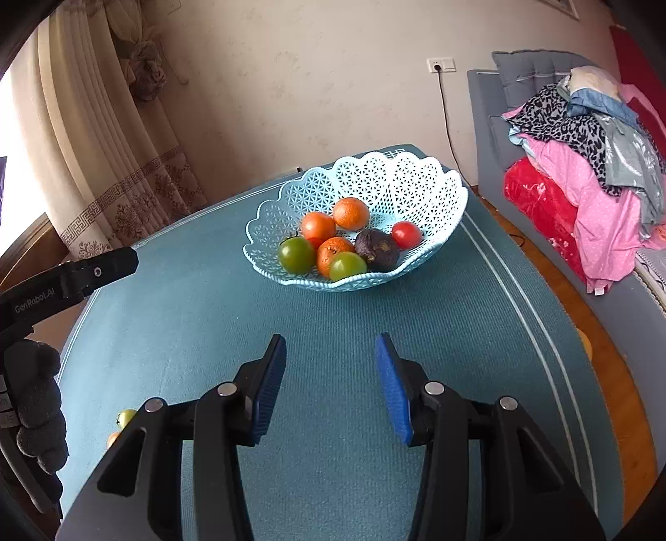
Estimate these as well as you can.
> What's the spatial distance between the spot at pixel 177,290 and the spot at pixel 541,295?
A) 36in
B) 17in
B)
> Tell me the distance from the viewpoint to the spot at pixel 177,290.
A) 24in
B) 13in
B)
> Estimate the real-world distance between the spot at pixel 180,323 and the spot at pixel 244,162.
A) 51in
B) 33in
A)
